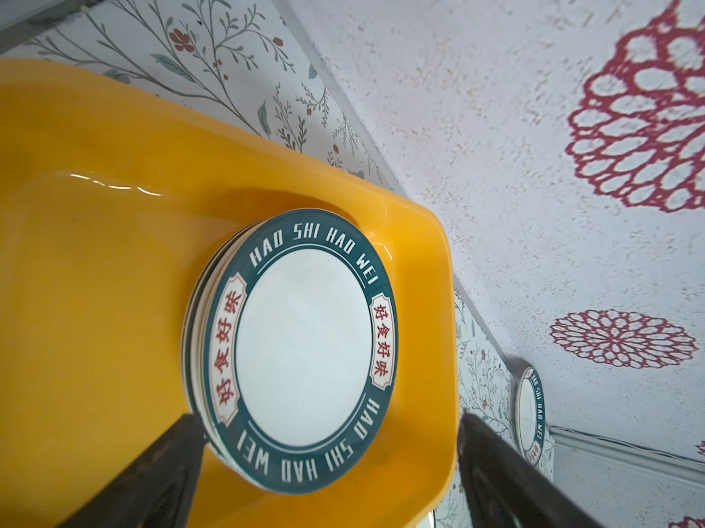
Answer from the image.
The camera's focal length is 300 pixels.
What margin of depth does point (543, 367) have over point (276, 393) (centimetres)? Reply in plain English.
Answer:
Close to 48.6 cm.
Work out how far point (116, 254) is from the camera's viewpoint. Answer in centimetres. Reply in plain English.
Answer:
Around 16.3 cm.
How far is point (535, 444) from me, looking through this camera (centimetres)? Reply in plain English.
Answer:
Estimated at 67.5 cm.
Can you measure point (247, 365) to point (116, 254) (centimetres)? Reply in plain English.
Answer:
9.9 cm or so.
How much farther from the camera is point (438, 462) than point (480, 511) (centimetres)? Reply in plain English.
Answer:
Point (438, 462) is farther by 20.1 cm.
